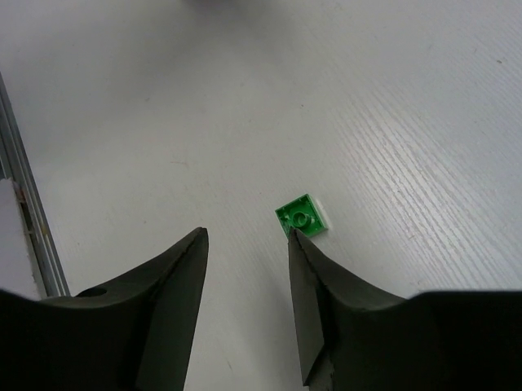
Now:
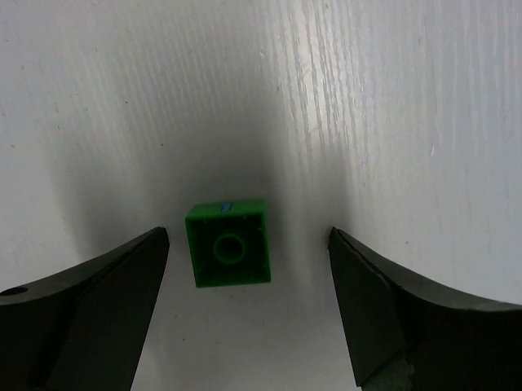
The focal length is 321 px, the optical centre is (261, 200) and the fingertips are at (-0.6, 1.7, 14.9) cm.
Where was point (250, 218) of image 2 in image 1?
[303, 199]
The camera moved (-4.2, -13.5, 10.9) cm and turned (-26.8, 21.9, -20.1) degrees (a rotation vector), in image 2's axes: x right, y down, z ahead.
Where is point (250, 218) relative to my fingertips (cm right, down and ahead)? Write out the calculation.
Match in image 1: (303, 199)
Lens distortion: small
Without the rotation = (303, 199) rotated by (26.8, -21.9, 20.1) degrees = (203, 30)
Disparity in y = 30 - 218 = -188 px
Pixels from centre = 30 - 200 = -170 px
Depth = (focal length * move down - pixels from centre * move ahead) / disparity = (321 * (-13.5) - (-170) * 10.9) / (-188) = (-4333.5 - (-1853)) / (-188) = -2480.5 / (-188) = 13.2 cm
Right of the camera = (x - centre x) * depth / focal length = (250 - 261) * 13.2 / 321 = -0.5 cm
Down from the camera = (y - centre y) * depth / focal length = (218 - 200) * 13.2 / 321 = 0.7 cm
From the fingertips = (right, down, depth) - fingertips = (-0.5, 0.7, 13.2) - (-0.6, 1.7, 14.9) = (0.1, -1.0, -1.7) cm
Between the fingers? no
